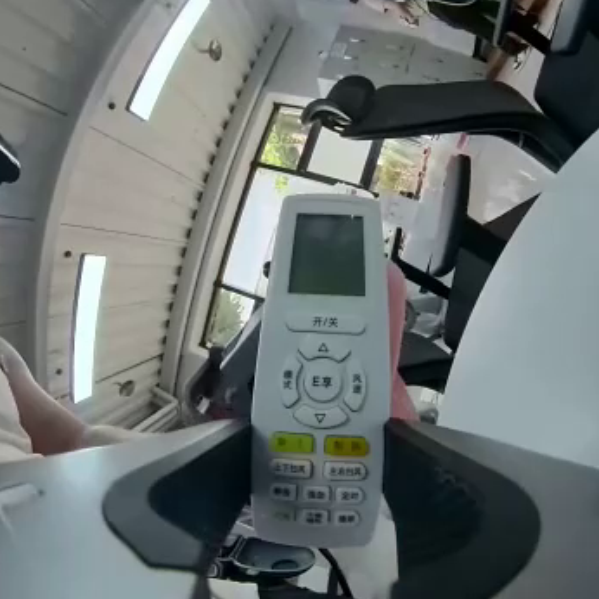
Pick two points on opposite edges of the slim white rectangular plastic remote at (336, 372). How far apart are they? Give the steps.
Actual size ≈ 4.9 cm
Opposite edges: (257, 363), (387, 378)
Size in the image = √((387 - 257)² + (378 - 363)²) = 131 px
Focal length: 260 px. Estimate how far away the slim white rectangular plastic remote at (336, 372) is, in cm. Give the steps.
Depth = focal length · actual size / size in the image = 260 · 4.9 / 131 = 9.7 cm
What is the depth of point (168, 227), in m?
2.63
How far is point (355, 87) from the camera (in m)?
0.69
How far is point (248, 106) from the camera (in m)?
2.84
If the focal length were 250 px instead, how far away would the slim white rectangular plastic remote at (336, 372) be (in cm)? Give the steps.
Depth = focal length · actual size / size in the image = 250 · 4.9 / 131 = 9.4 cm
